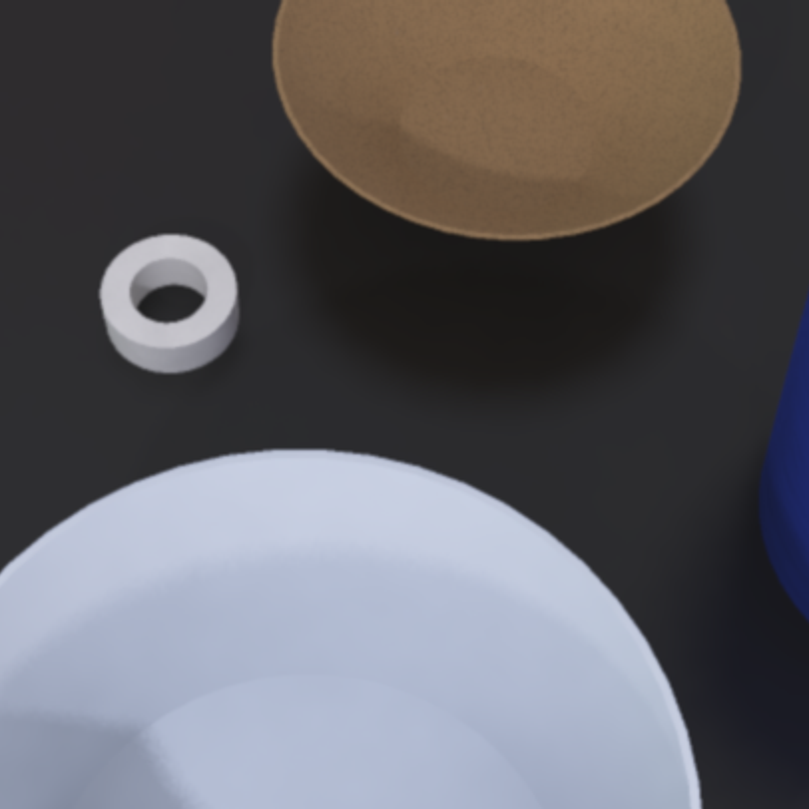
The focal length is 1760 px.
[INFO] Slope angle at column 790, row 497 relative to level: 85°
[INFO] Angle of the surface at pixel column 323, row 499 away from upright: 3°
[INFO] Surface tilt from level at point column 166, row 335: 0°
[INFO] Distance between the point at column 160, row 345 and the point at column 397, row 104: 16 cm
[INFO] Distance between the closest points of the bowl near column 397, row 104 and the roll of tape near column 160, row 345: 6 cm
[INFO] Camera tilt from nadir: 30°
